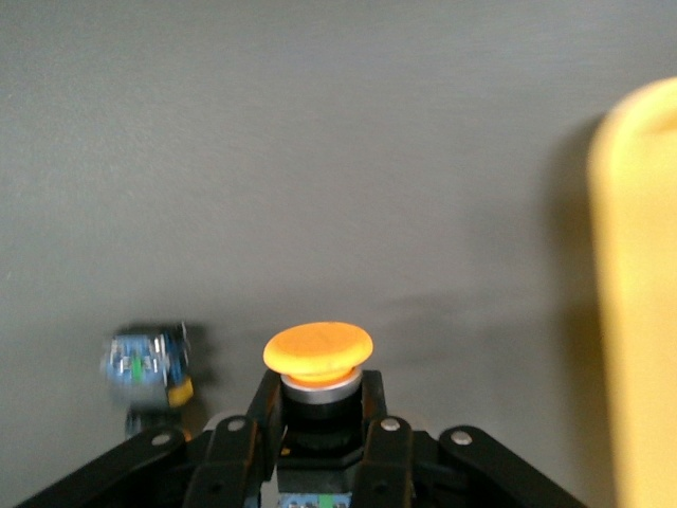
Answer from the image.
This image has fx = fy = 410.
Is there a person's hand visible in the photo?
No, there isn't.

Identify the one closer to the camera: point 446,162 or the orange-capped button at 316,355.
the orange-capped button at 316,355

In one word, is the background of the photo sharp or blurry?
Blurry

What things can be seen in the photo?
An orange-capped button, black gripper fingers, a small blue and black part with a yellow end, a yellow object and a grey surface.

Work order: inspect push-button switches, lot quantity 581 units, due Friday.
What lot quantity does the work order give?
The work order gives a lot quantity of 581 units.

